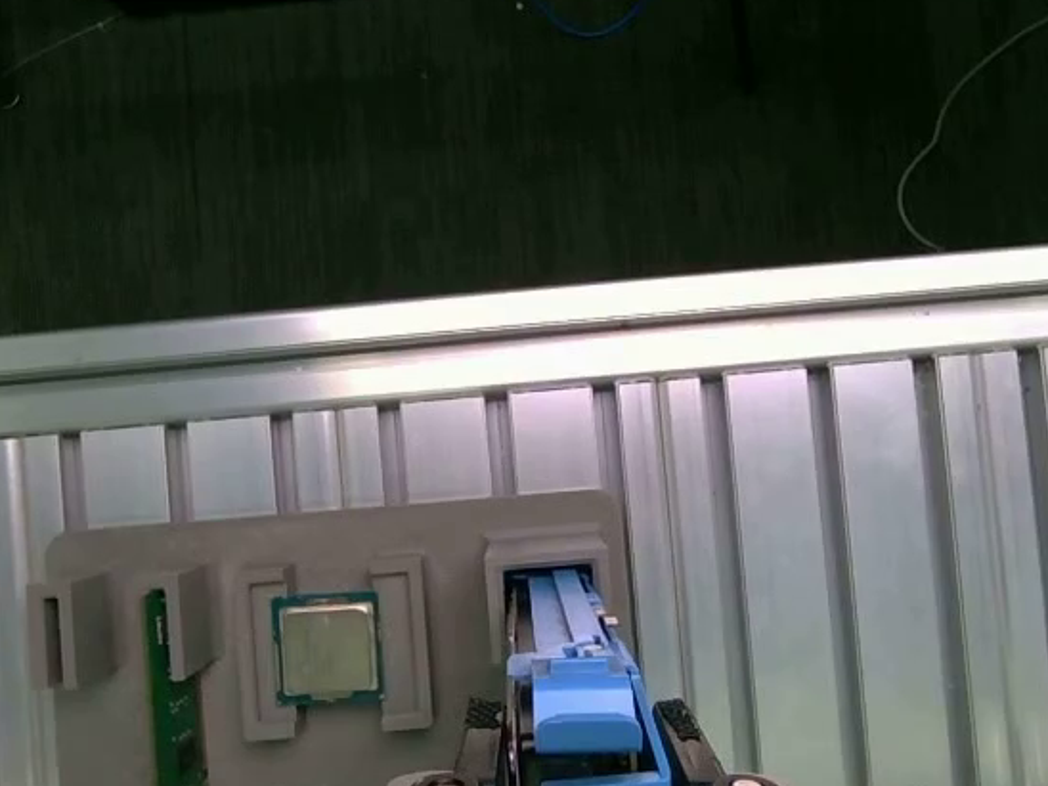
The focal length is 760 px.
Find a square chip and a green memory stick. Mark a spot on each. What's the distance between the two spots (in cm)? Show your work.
Square chip: at (324, 649), depth ≈ 25.5 cm
Green memory stick: at (171, 742), depth ≈ 24.7 cm
Gap across the image ≈ 5.7 cm
Depth gap = 25.5 − 24.7 = 0.8 cm
Straight-line distance = √(gap across the image² + depth gap²) = √(5.7² + 0.8²) = 5.8 cm
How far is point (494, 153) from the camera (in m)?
1.089
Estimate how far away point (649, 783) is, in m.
0.116
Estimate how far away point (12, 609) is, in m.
0.273
